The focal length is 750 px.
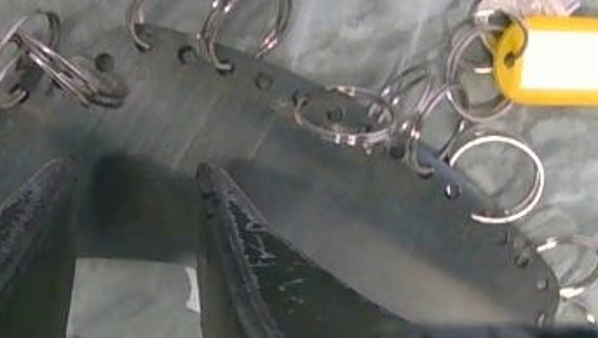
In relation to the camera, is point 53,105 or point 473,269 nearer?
point 53,105

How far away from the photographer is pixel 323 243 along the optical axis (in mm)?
188

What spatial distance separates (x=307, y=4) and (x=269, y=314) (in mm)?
108

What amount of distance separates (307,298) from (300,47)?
0.100 m

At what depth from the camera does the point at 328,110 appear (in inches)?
7.11

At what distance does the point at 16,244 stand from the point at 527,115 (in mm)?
145

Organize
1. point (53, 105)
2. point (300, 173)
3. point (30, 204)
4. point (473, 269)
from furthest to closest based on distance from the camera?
point (473, 269)
point (300, 173)
point (53, 105)
point (30, 204)

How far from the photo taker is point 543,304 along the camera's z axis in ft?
0.701

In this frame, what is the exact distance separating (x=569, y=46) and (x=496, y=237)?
0.051 metres

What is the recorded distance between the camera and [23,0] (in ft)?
0.495

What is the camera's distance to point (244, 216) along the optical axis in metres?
0.113

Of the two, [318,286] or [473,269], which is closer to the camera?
[318,286]

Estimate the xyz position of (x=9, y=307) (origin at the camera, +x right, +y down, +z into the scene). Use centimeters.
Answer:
(-3.2, 1.5, 8.0)

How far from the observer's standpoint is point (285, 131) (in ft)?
0.579

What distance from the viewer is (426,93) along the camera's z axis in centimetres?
19.1

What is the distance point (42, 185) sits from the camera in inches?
4.78

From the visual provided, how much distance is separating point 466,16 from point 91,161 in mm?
96

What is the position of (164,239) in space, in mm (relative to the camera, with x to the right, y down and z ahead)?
(-31, 16, 175)

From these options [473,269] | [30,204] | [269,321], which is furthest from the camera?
[473,269]

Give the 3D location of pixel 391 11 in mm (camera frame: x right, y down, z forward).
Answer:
(21, -37, 181)

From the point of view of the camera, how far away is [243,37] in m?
0.171
